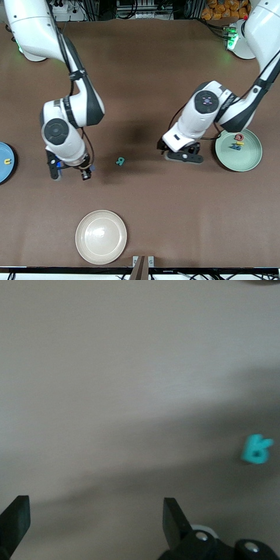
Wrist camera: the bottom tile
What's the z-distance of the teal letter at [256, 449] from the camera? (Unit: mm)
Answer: 275 millimetres
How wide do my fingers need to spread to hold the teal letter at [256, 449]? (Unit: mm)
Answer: 32 millimetres
